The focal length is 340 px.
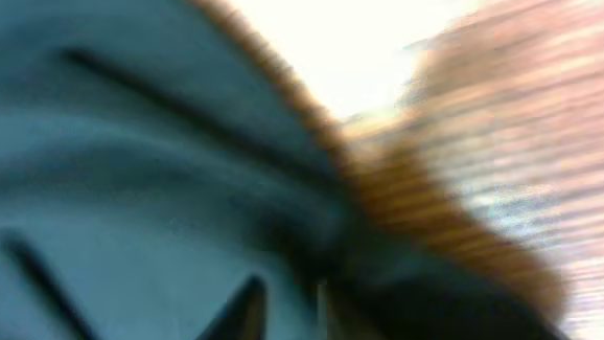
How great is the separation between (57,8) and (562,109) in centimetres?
18.7

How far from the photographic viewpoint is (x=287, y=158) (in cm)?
13.2

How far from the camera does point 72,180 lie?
157 millimetres

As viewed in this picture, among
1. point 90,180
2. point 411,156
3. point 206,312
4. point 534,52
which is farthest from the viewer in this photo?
point 206,312

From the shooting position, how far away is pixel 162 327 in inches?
7.78

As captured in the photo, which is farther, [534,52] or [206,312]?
[206,312]

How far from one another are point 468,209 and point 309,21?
0.091 metres

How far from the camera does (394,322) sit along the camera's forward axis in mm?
143

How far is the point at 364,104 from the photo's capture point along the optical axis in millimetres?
125

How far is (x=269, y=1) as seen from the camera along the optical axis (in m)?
0.120

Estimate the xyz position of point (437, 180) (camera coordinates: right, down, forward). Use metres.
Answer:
(0.051, 0.004, 0.129)

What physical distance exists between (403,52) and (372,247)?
75 millimetres

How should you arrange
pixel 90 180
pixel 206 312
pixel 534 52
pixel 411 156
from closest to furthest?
pixel 534 52, pixel 411 156, pixel 90 180, pixel 206 312

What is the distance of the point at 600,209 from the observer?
11.9cm

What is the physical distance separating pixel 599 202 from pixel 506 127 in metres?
0.041

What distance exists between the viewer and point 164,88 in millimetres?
133

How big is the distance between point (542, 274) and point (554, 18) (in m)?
0.092

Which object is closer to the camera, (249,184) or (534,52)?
(534,52)

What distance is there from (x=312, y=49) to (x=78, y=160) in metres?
0.119

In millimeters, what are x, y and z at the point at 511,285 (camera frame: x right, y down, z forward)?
(84, 46, 138)

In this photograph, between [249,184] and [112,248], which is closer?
[249,184]

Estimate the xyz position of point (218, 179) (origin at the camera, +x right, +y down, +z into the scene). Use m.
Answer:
(-0.034, 0.004, 0.138)

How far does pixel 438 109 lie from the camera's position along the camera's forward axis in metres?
0.120
